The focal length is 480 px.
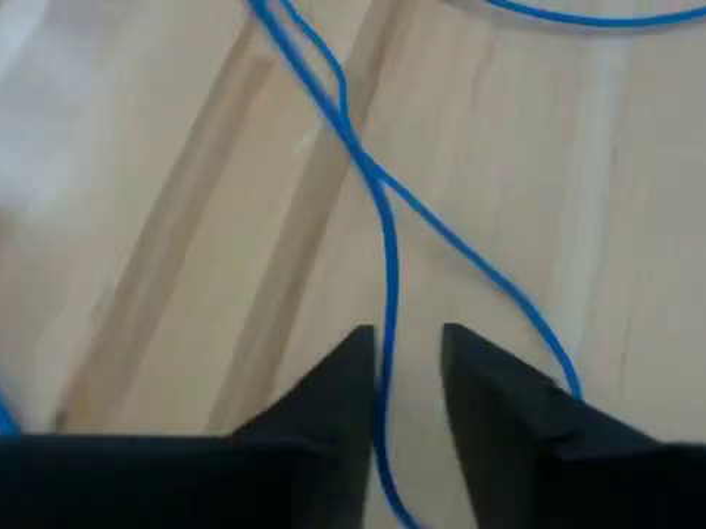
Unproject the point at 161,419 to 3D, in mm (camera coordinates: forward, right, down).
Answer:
(127, -52, 42)

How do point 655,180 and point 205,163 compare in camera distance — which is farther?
point 205,163

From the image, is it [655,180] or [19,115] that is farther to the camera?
[19,115]

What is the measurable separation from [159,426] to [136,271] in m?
0.048

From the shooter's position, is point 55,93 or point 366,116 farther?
point 55,93

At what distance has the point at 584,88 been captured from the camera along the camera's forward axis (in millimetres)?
148

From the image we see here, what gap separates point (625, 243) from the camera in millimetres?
129

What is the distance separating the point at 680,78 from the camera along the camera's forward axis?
0.145 metres

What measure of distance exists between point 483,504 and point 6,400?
13.4cm

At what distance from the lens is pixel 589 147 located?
0.141 m

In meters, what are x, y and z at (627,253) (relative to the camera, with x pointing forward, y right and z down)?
(0.128, 0.074, -0.003)

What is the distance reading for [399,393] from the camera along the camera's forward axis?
0.402 ft

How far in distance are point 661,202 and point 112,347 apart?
16.1 centimetres

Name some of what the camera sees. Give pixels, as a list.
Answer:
- thin blue cord (387, 250)
- cord strand (390, 346)

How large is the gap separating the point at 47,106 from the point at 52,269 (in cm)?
6.8

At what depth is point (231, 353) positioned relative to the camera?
13.2 centimetres

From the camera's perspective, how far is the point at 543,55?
15.5 cm

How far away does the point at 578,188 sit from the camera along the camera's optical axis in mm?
136
